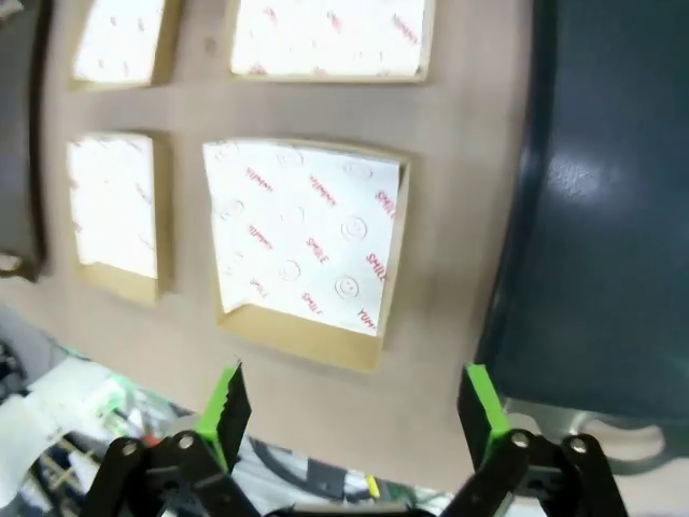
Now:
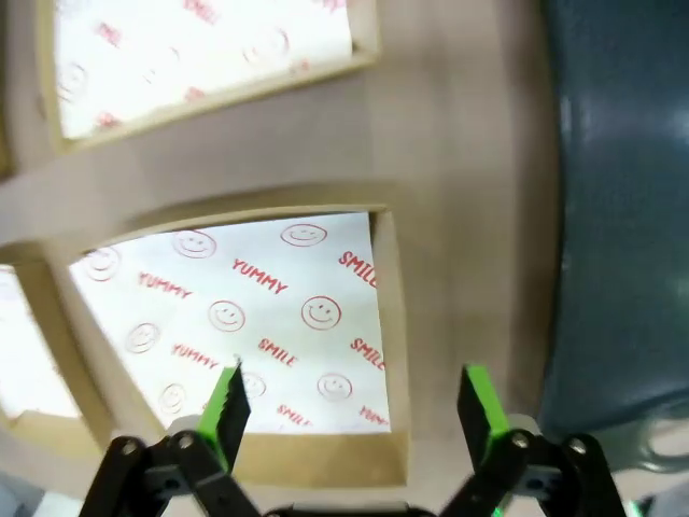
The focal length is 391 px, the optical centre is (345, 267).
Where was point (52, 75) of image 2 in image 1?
[230, 29]
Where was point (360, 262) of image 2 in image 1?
[388, 200]
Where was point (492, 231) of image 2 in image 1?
[476, 204]
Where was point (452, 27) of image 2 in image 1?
[480, 71]
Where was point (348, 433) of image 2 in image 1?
[344, 330]
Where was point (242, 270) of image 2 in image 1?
[312, 183]
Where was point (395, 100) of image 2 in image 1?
[435, 107]
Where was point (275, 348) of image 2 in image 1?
[316, 246]
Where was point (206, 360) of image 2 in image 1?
[266, 242]
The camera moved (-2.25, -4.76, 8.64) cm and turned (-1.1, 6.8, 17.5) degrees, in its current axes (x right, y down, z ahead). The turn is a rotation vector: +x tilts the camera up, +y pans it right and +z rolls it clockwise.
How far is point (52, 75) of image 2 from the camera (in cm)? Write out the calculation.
In image 1: (230, 29)
Lens distortion: too large to triangulate
Depth by eye ≈ 11.7 cm
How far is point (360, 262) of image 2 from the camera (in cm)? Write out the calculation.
In image 1: (388, 200)
Lens distortion: small
Corrected for the turn = (388, 200) rotated by (1.1, -6.8, -17.5) degrees = (319, 190)
Disparity in y = 190 - 262 = -72 px
Pixels from centre = 190 - 267 = -77 px
Depth = (focal length * move down - pixels from centre * move ahead) / disparity = (391 * (-4.76) - (-77) * 8.64) / (-72) = (-1861.16 - (-665.28)) / (-72) = -1195.88 / (-72) = 16.6 cm
